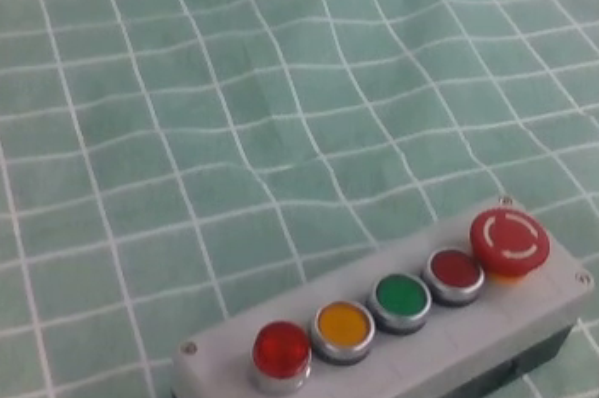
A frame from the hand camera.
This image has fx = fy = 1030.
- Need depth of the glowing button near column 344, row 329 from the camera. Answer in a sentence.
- From the lens, the glowing button near column 344, row 329 is about 18.0 inches away.
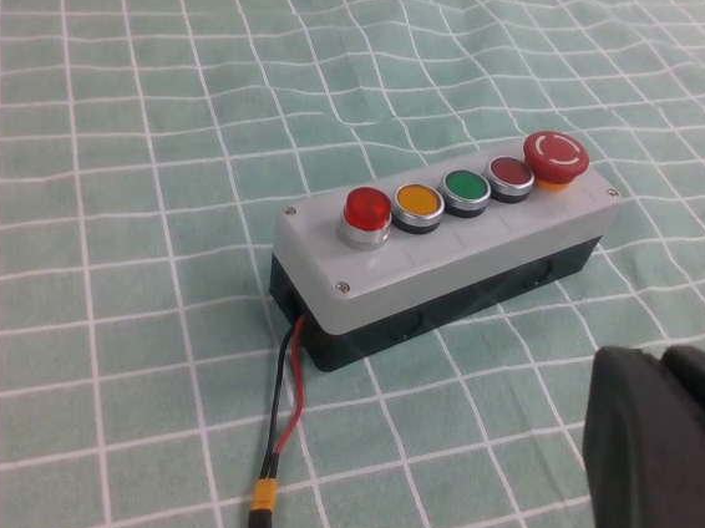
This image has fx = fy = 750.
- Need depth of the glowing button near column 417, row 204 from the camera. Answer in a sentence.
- From the lens, the glowing button near column 417, row 204 is about 15.8 inches away.
